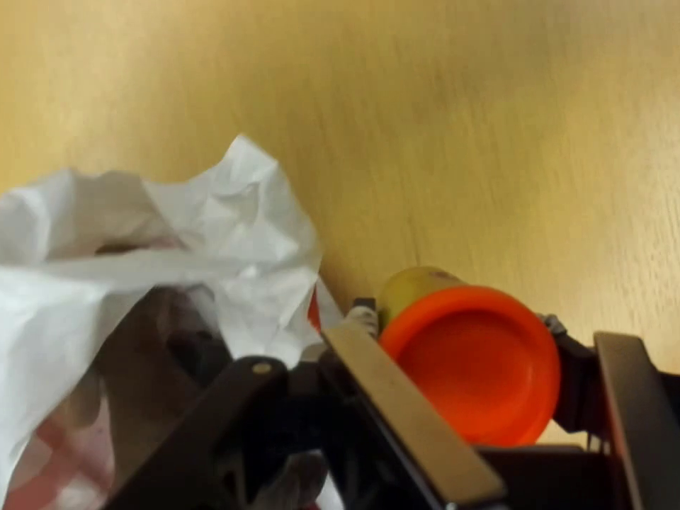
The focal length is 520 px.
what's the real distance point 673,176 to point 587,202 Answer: 0.049 meters
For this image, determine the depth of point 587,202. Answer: 0.319 meters
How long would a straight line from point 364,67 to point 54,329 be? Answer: 0.240 meters
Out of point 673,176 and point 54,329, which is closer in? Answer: point 54,329
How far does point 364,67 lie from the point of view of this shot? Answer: 0.336 meters
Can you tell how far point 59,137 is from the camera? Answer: 0.394 meters
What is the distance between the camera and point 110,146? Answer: 0.386 meters
